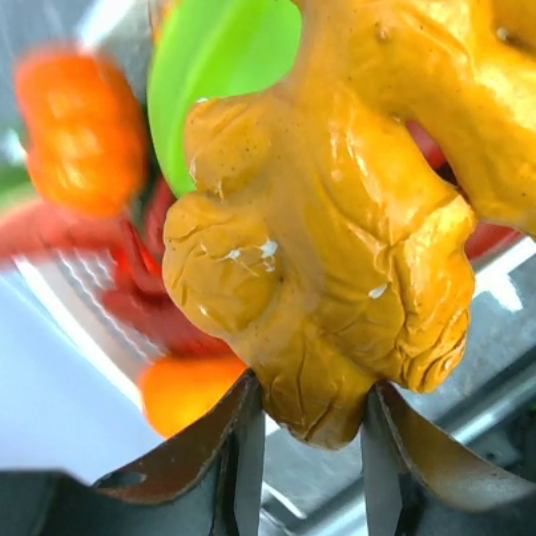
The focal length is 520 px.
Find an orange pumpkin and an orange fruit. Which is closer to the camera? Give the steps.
Orange pumpkin: pixel (83, 115), depth ≈ 24.2 cm
Orange fruit: pixel (181, 387), depth ≈ 30.5 cm
Depths: 24.2 < 30.5
Closer: orange pumpkin
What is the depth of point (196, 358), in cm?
31.3
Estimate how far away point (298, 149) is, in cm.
9.5
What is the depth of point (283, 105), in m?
0.096
